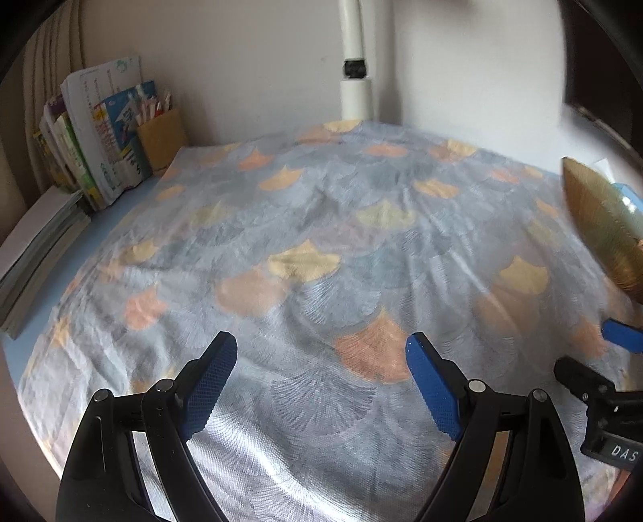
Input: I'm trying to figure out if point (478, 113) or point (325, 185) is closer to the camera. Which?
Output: Point (325, 185)
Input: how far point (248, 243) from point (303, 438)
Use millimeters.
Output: 161 mm
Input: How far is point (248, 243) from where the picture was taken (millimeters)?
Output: 211 mm
